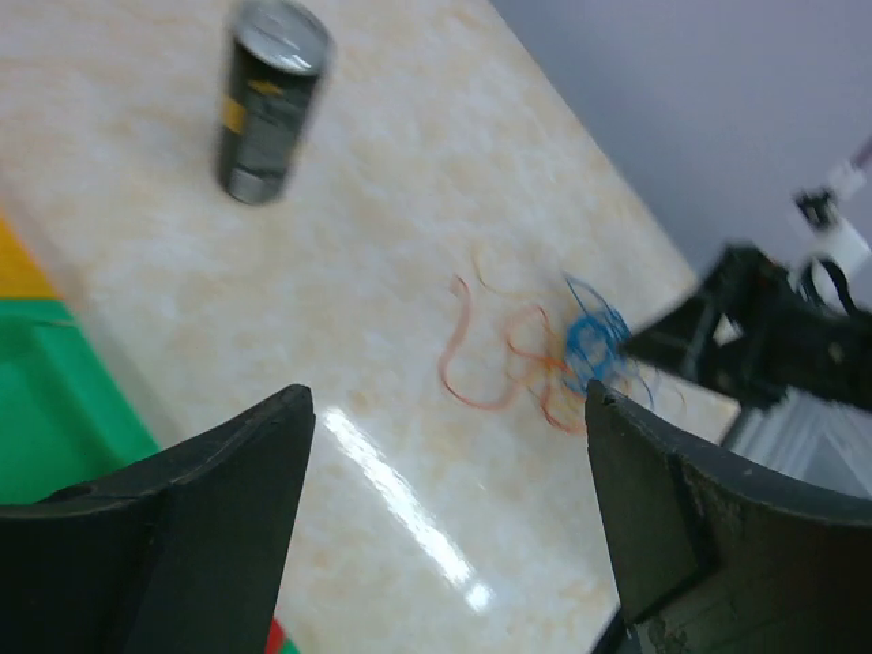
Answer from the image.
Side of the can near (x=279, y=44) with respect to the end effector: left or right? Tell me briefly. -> Hmm, left.
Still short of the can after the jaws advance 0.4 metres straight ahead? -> No
